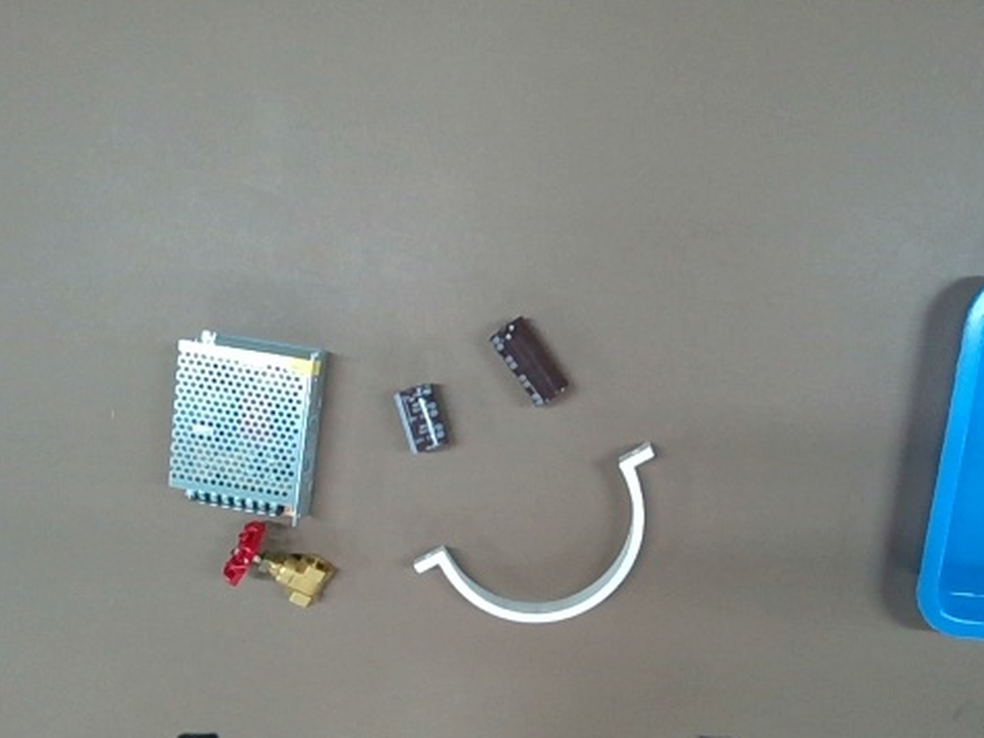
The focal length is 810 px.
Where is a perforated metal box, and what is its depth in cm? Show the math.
Location: (245, 394)
Edge pixels: (235, 508), (253, 341)
Span in pixels = sqrt((253 - 235)^2 + (508 - 341)^2) = 168 px
Physical span: about 12.4 cm
Depth = focal length * physical span / span in pixels = 810 * 12.4 / 168 = 59.8 cm
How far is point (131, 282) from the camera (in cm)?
60.4
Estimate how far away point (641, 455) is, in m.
0.585
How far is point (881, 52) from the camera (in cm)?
54.7
